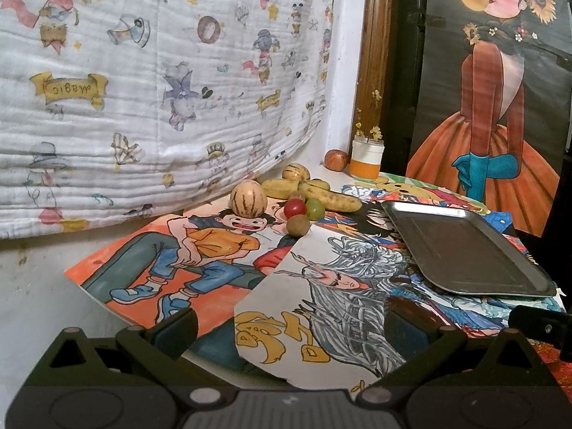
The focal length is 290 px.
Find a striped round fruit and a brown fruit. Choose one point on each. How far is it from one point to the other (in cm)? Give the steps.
Striped round fruit: pixel (247, 200), depth ≈ 36.5 cm
Brown fruit: pixel (298, 225), depth ≈ 33.6 cm
Gap in the image plane ≈ 7.1 cm
Depth gap = 36.5 − 33.6 = 2.9 cm
Straight-line distance = √(gap in the image plane² + depth gap²) = √(7.1² + 2.9²) = 7.7 cm
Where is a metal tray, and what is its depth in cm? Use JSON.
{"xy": [457, 250], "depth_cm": 36.3}
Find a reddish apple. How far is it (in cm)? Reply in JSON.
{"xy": [295, 206], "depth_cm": 38.4}
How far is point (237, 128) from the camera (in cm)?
36.1
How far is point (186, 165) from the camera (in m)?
0.299
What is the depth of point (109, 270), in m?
0.214
